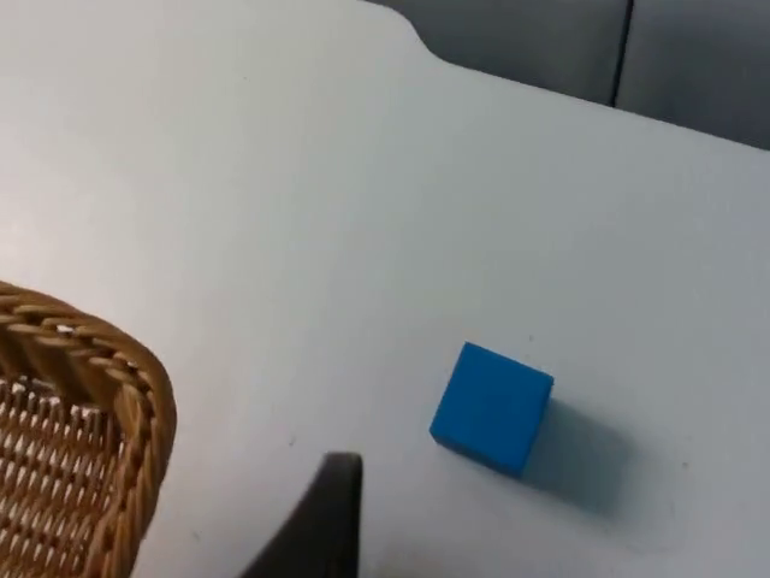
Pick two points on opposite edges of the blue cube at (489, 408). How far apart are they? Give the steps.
True size ≈ 4.9 cm
Edges: (444, 390), (538, 429)
Size in the image = √((538 − 444)² + (429 − 390)²) = 102 px
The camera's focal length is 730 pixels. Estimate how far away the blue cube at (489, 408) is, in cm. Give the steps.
Depth = focal length × true size / size in the image = 730 × 4.9 / 102 = 35.1 cm
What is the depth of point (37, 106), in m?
0.532
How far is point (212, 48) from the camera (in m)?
0.524
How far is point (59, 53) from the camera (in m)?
0.545
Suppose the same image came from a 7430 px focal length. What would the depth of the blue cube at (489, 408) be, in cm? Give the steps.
Depth = focal length × true size / size in the image = 7430 × 4.9 / 102 = 356.9 cm
